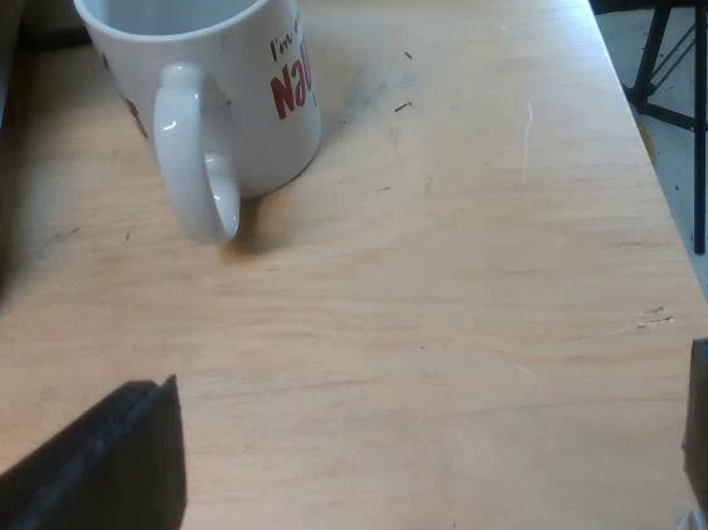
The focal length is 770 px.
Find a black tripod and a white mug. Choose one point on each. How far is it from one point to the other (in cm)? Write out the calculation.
Black tripod: at (639, 95), depth ≈ 129.6 cm
White mug: at (189, 10), depth ≈ 34.2 cm
Offset in the image plane ≈ 49.7 cm
Depth offset = 129.6 - 34.2 = 95.4 cm
Distance = √(offset in the image plane² + depth offset²) = √(49.7² + 95.4²) = 107.6 cm
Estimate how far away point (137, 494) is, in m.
0.092
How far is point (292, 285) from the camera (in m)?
0.321
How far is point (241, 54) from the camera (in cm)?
28.3
